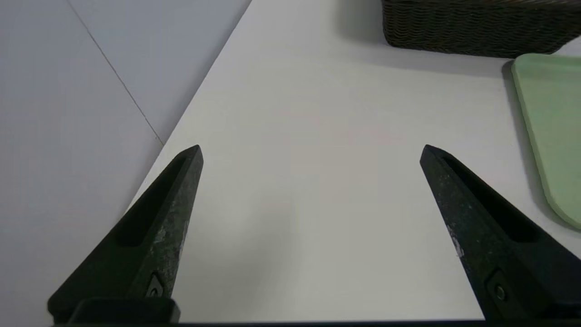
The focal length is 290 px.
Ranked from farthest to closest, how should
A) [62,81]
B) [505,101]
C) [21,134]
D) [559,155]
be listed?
[505,101] → [559,155] → [62,81] → [21,134]

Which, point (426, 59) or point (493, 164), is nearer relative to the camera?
point (493, 164)

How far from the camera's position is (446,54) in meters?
0.428

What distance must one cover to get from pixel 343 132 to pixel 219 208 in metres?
0.173

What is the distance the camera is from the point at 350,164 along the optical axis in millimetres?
335

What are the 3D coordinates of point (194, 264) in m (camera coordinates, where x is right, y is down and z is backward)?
(-0.091, 0.101, -0.287)

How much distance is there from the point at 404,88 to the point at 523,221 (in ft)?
1.153

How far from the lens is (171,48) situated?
0.388m

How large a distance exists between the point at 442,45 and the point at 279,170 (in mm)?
309

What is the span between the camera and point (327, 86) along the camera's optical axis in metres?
0.411

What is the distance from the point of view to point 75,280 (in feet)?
0.211

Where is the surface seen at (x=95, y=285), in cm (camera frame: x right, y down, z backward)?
(-4.2, 2.7, -6.3)

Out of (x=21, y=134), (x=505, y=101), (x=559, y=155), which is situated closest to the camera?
(x=21, y=134)

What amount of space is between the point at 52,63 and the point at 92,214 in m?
0.159

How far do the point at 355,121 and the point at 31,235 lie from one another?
1.172 ft

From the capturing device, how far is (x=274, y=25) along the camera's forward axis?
50.6cm

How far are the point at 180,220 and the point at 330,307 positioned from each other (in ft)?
0.683

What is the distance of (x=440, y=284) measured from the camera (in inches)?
10.16

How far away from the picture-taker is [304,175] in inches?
13.08

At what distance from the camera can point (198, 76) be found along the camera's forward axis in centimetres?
45.4

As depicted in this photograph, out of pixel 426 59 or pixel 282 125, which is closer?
pixel 282 125

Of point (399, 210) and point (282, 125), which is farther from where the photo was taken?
point (282, 125)

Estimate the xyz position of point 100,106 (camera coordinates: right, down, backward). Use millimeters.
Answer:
(-197, -58, -306)
